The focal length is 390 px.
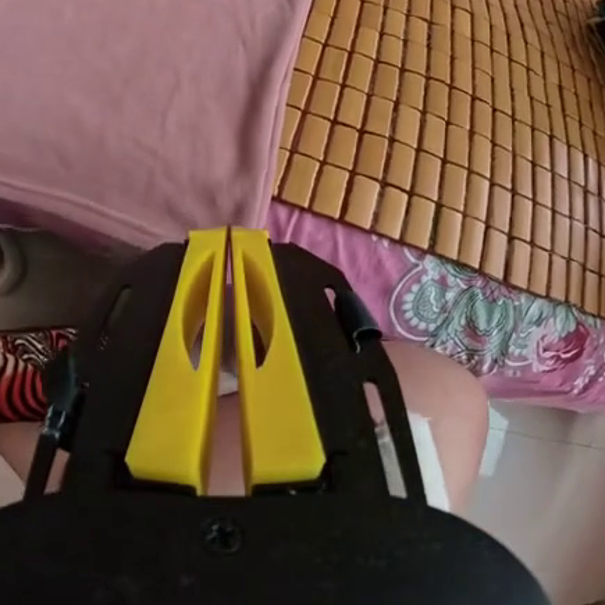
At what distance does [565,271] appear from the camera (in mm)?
369

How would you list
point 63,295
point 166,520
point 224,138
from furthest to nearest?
point 63,295 → point 224,138 → point 166,520

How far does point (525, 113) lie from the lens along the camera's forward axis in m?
0.383

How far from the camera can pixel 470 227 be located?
0.347 m

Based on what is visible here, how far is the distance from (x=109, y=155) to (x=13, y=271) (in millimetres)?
750

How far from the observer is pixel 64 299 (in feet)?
2.827

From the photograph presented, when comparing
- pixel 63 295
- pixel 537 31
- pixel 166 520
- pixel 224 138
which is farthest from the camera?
pixel 63 295

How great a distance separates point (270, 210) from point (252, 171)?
3.6cm

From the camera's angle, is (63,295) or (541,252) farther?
(63,295)

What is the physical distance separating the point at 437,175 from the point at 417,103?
8.0cm

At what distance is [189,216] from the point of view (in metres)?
0.299

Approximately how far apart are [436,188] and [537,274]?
138mm

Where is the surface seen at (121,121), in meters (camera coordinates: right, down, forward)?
(-0.158, -0.158, 0.292)

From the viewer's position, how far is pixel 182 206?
0.298 metres

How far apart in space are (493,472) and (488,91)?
1.046 m

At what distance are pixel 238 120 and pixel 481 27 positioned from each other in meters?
0.349

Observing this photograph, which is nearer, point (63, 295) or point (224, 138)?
point (224, 138)

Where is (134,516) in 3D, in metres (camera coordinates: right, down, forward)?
(-0.023, 0.032, 0.050)

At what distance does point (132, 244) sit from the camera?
0.299 metres

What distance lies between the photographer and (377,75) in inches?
13.76

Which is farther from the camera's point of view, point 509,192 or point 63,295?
point 63,295

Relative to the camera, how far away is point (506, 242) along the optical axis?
1.169ft

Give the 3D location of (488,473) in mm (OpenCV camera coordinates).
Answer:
(548, 503, 1043)
